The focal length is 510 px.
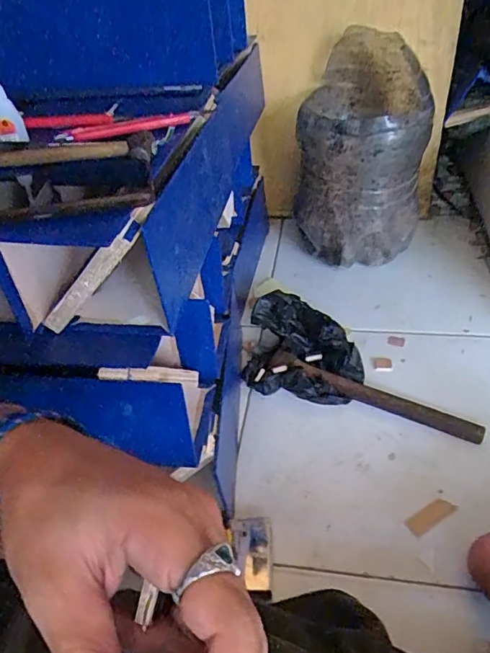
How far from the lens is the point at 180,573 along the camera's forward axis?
164 mm

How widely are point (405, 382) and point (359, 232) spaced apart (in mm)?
270

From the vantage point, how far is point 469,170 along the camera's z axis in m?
1.020

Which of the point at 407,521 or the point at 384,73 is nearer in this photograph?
the point at 407,521

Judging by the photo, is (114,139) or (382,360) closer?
(114,139)

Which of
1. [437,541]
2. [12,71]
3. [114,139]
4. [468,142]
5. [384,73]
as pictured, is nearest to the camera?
[114,139]

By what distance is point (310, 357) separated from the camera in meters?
0.761

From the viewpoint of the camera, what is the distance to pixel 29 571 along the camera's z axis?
0.178 metres

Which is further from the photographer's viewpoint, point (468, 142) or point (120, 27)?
point (468, 142)

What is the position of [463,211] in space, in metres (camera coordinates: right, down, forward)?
(0.444, -0.233, 1.026)

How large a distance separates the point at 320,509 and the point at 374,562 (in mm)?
81

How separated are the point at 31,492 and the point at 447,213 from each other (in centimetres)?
105.0

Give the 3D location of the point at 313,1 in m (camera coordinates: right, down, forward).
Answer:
(0.116, -0.553, 0.862)

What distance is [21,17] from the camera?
596 mm

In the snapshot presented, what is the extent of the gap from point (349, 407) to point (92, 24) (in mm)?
576

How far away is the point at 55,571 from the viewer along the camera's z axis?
0.176 metres

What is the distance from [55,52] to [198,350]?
0.403 metres

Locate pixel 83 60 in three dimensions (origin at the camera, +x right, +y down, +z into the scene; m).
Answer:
(-0.198, -0.325, 0.618)

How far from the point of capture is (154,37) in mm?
599

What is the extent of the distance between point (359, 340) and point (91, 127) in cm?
50.0

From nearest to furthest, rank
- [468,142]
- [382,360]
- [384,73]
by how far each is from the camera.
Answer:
1. [382,360]
2. [384,73]
3. [468,142]

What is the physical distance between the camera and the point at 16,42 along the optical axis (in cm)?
60.7

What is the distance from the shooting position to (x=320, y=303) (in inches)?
34.75
